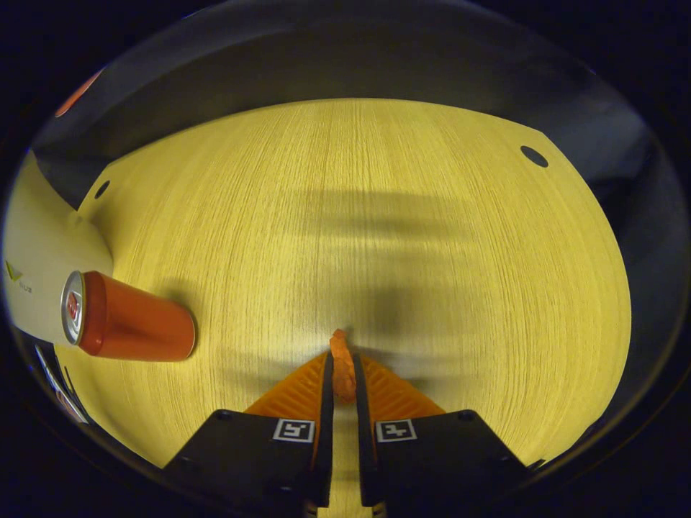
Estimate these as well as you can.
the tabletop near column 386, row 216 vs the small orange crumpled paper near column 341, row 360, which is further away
tabletop
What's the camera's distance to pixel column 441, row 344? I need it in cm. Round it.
15
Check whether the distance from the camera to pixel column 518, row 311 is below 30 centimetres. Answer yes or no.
Yes.
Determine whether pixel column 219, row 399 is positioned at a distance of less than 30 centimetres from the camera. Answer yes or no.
Yes.
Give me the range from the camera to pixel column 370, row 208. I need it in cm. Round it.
21
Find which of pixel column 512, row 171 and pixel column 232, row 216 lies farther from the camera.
pixel column 512, row 171
